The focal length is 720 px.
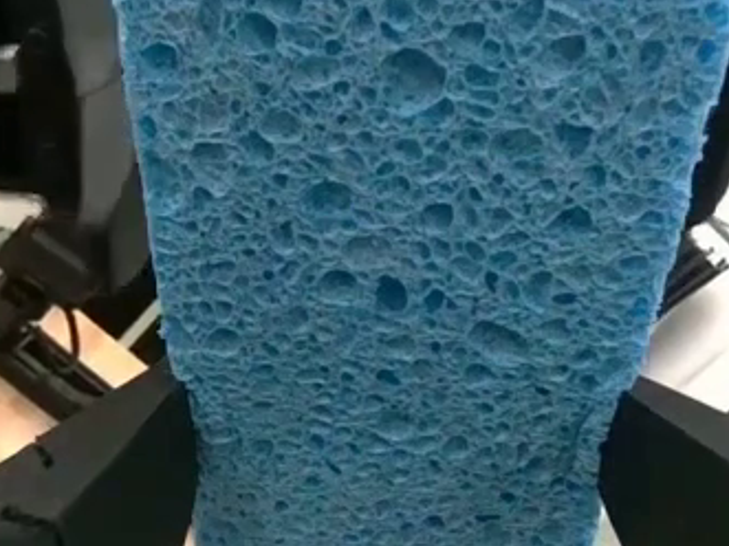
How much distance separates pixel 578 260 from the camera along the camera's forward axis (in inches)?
3.32

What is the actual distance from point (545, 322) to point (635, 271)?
0.040 feet

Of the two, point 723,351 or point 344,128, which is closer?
point 344,128

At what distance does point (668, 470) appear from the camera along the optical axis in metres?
0.08

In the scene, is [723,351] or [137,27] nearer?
[137,27]

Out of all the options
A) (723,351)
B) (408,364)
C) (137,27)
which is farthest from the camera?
(723,351)

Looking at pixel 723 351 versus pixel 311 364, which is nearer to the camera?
pixel 311 364

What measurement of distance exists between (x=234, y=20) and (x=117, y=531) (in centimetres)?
5.3

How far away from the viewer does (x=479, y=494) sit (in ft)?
0.34

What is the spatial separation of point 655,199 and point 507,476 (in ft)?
0.14

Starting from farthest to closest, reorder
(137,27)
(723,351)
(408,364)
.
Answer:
(723,351) → (408,364) → (137,27)

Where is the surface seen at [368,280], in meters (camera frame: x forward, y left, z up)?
(0.084, 0.000, -0.001)

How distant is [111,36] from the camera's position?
145 millimetres

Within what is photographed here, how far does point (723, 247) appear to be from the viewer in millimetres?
3788

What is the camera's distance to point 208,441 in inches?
3.77

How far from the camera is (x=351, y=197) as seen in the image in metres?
0.08

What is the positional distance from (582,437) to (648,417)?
0.036ft

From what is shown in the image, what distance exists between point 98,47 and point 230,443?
9.2 centimetres

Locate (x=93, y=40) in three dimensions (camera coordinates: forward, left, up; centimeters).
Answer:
(14.3, 5.6, 4.8)

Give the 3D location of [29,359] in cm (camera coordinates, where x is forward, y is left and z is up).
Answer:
(66.0, 31.6, -8.2)

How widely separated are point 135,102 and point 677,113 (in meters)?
0.06

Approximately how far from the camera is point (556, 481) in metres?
0.10

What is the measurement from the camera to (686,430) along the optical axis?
0.08 m
